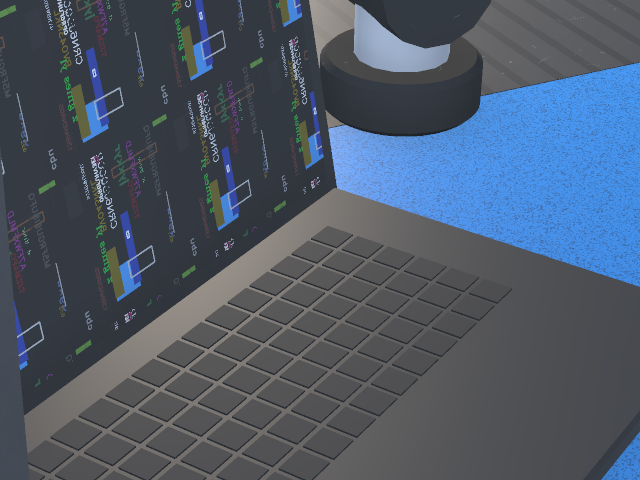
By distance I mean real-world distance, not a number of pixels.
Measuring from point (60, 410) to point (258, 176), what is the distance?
0.605ft

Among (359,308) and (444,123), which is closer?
(359,308)

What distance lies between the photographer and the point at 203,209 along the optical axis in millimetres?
831

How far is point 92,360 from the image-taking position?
77.6 centimetres

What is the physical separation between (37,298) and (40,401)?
4.8 cm

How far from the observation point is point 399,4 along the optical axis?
3.164 feet

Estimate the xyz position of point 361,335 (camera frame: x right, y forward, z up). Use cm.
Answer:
(2.0, 80.0, -4.6)

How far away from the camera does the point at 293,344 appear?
793mm

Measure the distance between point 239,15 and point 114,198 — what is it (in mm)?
126

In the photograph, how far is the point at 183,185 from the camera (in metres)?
0.816

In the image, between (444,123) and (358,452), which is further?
(444,123)

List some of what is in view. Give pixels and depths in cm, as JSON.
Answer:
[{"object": "laptop", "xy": [268, 276], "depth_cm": 84.5}]

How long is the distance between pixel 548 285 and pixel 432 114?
19.3 cm

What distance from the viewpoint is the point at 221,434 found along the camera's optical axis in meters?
0.731

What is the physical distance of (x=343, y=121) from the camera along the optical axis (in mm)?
1018

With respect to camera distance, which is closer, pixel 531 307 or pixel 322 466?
pixel 322 466

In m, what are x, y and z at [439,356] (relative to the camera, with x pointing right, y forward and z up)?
(0.057, 0.788, -0.055)

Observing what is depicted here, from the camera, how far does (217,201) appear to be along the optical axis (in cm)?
84.0
